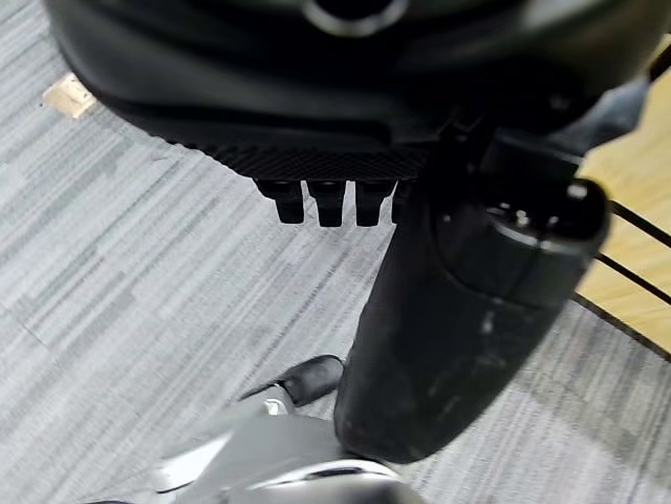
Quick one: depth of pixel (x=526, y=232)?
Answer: 4.9 centimetres
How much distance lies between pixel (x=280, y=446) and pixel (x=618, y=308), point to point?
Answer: 62.8 centimetres
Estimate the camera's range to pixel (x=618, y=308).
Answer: 55.0 centimetres
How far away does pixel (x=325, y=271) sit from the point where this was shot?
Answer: 64.8 centimetres
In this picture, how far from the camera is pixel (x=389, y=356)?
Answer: 7.2 centimetres
